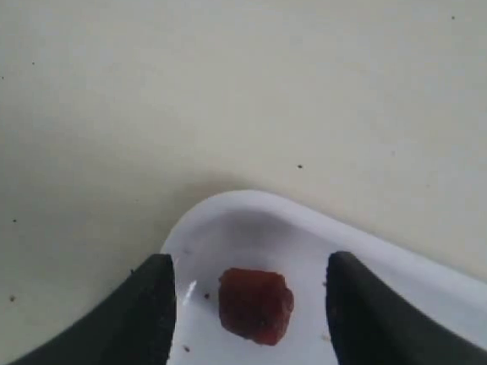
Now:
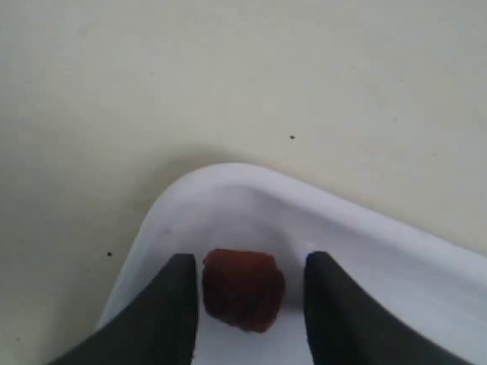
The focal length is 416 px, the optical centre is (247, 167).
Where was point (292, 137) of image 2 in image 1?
[299, 166]
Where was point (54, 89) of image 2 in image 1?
[82, 119]
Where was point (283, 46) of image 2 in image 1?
[292, 85]
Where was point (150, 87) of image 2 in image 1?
[170, 119]
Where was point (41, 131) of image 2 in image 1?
[70, 158]
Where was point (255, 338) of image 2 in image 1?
[267, 350]
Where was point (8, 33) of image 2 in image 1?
[39, 67]
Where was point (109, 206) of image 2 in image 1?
[133, 228]
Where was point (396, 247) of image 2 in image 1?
[395, 268]
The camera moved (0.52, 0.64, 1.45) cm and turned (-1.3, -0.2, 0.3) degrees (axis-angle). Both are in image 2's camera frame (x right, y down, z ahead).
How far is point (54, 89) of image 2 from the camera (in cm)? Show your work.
Same point in image 1: (82, 119)
Lens distortion: small
Corrected for the turn = (82, 119) rotated by (1.3, 0.2, -0.3) degrees = (83, 110)
Shift in x = 83 - 54 = 29 px
Pixels from centre = 83 - 247 = -164 px
Depth = (focal length × move right - pixels from centre × move ahead) / shift = (416 × 0.52 - (-164) × 1.45) / 29 = (216.32 - (-237.8)) / 29 = 454.12 / 29 = 15.7 cm
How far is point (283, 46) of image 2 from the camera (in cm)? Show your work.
Same point in image 1: (292, 85)
Lens distortion: small
Corrected for the turn = (292, 85) rotated by (1.3, 0.2, -0.3) degrees = (293, 75)
Shift in y = 75 - 46 = 29 px
Pixels from centre = 75 - 167 = -92 px
Depth = (focal length × move down - pixels from centre × move ahead) / shift = (416 × 0.64 - (-92) × 1.45) / 29 = (266.24 - (-133.4)) / 29 = 399.64 / 29 = 13.8 cm
